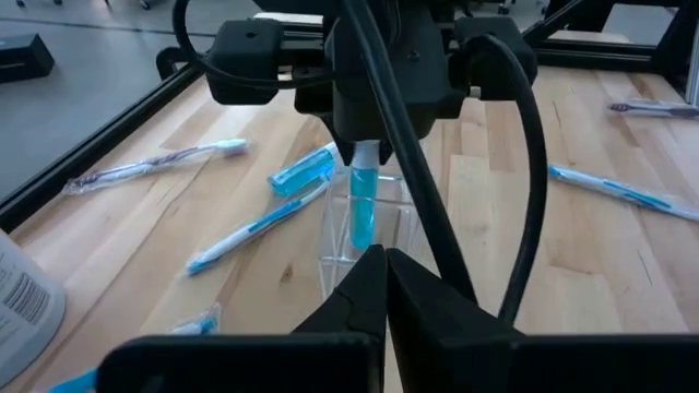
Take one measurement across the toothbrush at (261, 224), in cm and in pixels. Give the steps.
Actual size ≈ 15.7 cm
Edge pixels: (185, 272), (328, 182)
Size in pixels = √((328 - 185)² + (272 - 182)²) = 169 px
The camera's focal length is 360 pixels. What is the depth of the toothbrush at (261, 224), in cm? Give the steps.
Depth = focal length · actual size / size in pixels = 360 · 15.7 / 169 = 33.4 cm
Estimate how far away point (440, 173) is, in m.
0.39
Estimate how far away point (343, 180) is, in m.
0.38
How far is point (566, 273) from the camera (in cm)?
29.2
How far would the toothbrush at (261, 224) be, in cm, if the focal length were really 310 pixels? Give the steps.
Depth = focal length · actual size / size in pixels = 310 · 15.7 / 169 = 28.8 cm
